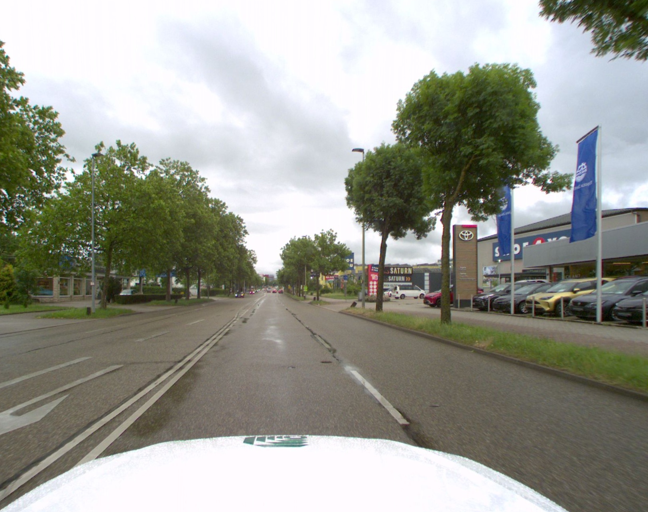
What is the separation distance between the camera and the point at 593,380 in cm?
641

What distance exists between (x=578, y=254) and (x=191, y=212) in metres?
32.9

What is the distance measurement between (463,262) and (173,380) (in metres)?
24.5

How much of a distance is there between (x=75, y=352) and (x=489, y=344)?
10324 mm

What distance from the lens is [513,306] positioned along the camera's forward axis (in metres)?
20.0

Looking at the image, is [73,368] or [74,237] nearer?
[73,368]

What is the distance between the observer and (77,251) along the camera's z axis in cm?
2809

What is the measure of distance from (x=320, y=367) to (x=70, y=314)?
21.0m

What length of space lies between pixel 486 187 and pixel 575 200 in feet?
17.7

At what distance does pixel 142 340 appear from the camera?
1174 centimetres

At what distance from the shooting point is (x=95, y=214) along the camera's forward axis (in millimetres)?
24191

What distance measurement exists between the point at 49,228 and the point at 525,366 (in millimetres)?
27520

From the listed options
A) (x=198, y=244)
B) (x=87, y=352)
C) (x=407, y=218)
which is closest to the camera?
(x=87, y=352)

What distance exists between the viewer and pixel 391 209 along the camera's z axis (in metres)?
18.2

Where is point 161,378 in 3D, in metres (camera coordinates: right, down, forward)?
(-2.85, 2.11, 6.31)

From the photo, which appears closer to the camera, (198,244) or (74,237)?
(74,237)

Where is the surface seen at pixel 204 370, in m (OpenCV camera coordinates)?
(-2.34, 2.18, 7.12)

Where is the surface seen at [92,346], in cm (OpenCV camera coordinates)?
(-686, 262, 1048)

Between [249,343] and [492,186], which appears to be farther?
[492,186]

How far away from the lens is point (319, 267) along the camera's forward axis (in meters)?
45.8

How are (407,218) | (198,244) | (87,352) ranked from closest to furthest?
1. (87,352)
2. (407,218)
3. (198,244)

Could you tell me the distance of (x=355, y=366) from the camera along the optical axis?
24.7 feet

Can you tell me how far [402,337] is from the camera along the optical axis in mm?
12213
